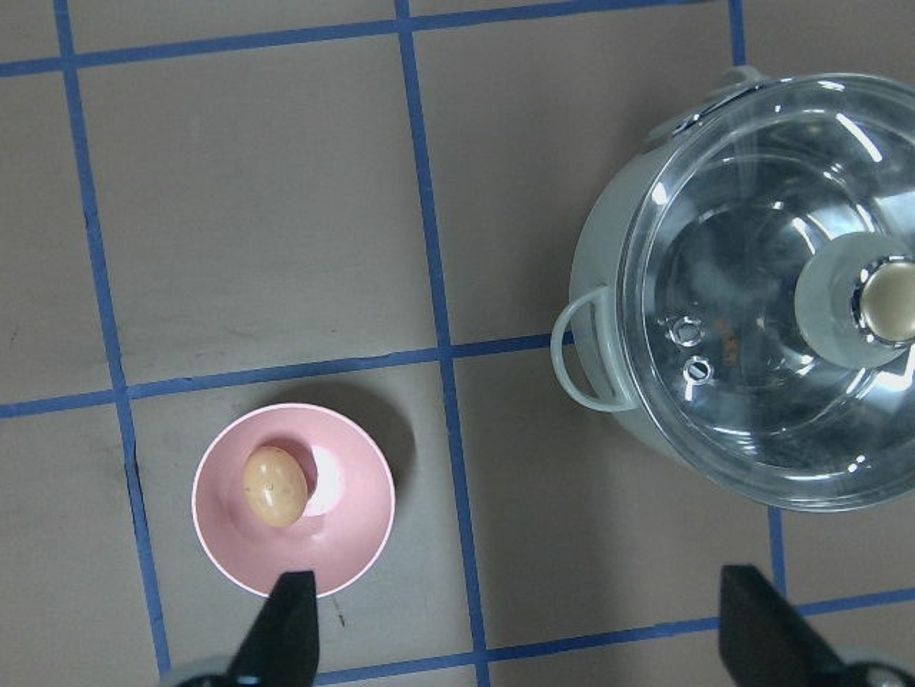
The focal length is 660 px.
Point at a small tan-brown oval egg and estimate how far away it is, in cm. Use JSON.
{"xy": [275, 483], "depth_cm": 45.7}
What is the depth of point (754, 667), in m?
0.128
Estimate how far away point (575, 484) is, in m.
0.506
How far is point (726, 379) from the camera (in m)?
0.461
